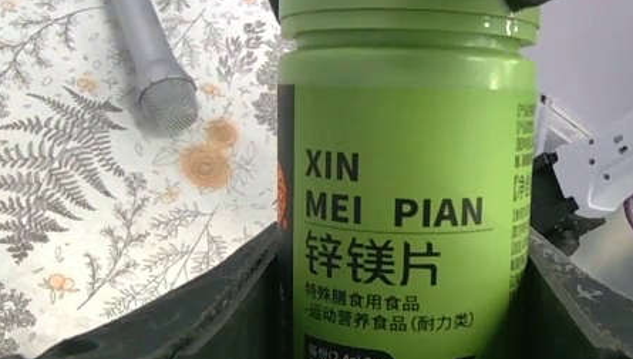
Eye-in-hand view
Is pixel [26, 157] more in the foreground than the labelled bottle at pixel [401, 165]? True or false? False.
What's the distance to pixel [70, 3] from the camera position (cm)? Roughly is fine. 59 centimeters.
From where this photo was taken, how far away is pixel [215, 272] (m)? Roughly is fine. 0.11 meters.
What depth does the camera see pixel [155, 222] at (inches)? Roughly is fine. 20 inches.
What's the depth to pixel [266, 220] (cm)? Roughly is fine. 56 centimeters.
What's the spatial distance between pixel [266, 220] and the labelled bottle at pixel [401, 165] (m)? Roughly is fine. 0.47 meters.
